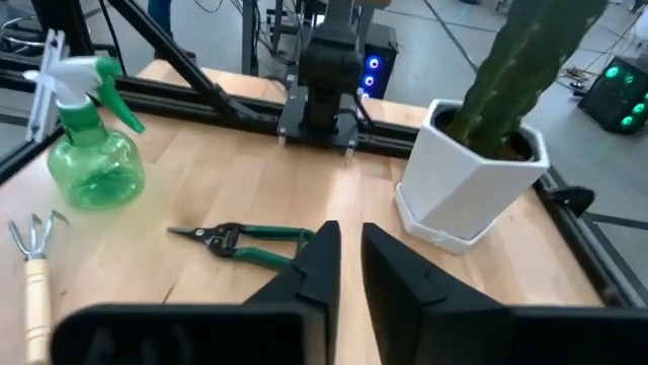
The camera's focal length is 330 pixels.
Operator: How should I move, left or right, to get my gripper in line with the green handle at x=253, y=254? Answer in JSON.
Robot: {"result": "left"}
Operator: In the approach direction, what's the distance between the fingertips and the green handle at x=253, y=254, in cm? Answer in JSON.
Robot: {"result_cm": 19.8}
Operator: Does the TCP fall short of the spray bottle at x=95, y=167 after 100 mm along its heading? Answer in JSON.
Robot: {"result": true}
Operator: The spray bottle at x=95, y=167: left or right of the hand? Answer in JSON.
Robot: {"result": "left"}
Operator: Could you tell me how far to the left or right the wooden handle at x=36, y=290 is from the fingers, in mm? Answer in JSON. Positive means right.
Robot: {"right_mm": -259}
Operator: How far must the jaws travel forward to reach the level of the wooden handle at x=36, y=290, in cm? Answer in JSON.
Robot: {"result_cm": 13.6}
